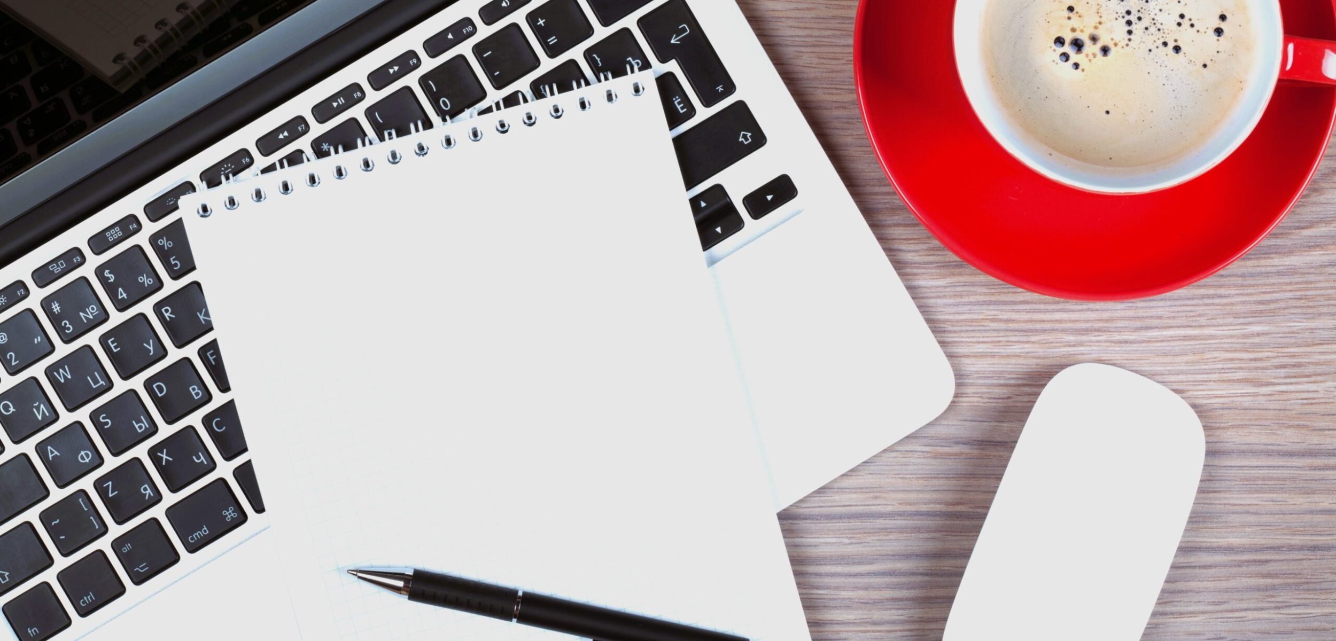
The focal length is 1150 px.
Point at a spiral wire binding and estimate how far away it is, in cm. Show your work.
Position in the image: (418, 147)
Edges: (198, 207), (639, 83)
Apparent size = √((639 - 198)² + (207 - 83)²) = 458 px
Real size ≈ 13.6 cm
Depth = focal length · real size / apparent size = 1150 · 13.6 / 458 = 34.1 cm
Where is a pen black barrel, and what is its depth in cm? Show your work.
Position in the image: (463, 594)
Edges: (409, 584), (513, 605)
Apparent size = √((513 - 409)² + (605 - 584)²) = 106 px
Real size ≈ 3.1 cm
Depth = focal length · real size / apparent size = 1150 · 3.1 / 106 = 33.6 cm
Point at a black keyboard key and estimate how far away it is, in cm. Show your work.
Position in the image: (717, 143)
Edges: (682, 169), (755, 118)
Apparent size = √((755 - 682)² + (169 - 118)²) = 89 px
Real size ≈ 2.7 cm
Depth = focal length · real size / apparent size = 1150 · 2.7 / 89 = 34.9 cm
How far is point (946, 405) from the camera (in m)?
0.35
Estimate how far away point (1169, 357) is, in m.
0.36
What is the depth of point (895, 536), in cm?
36.3
